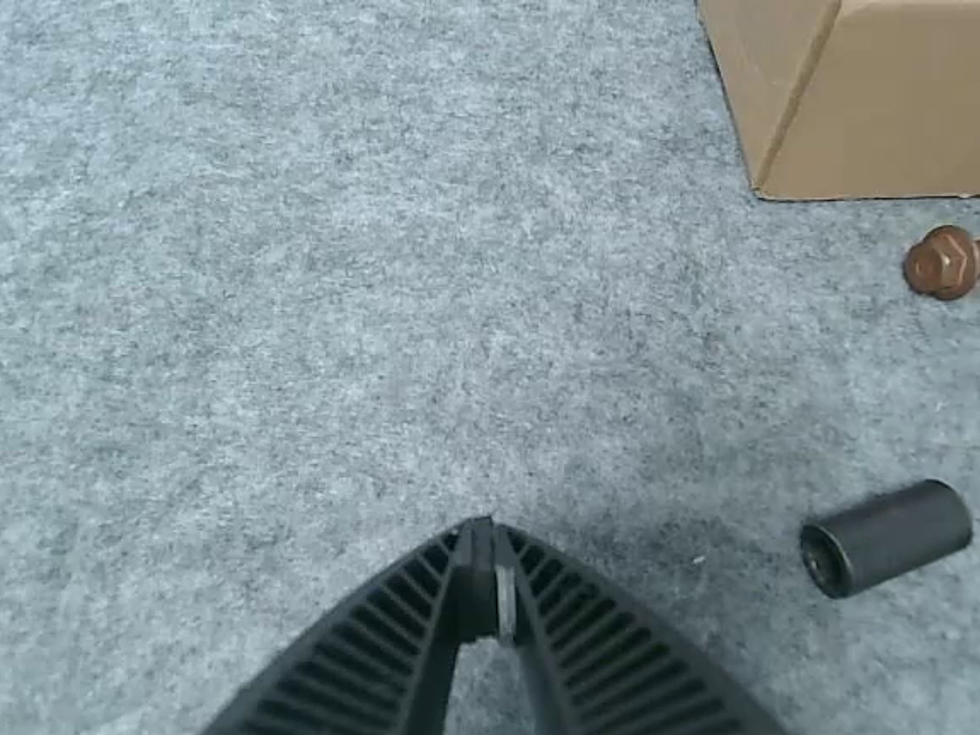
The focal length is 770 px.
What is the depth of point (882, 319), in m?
0.22
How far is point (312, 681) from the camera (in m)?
0.09
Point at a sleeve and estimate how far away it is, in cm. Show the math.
Location: (885, 538)
Endpoints: (807, 567), (964, 504)
Apparent size = sqrt((964 - 807)**2 + (567 - 504)**2) = 169 px
Actual size ~ 3.8 cm
Distance = focal length * actual size / apparent size = 770 * 3.8 / 169 = 17.3 cm
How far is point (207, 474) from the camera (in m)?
0.18
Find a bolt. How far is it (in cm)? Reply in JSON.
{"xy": [953, 260], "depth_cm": 21.0}
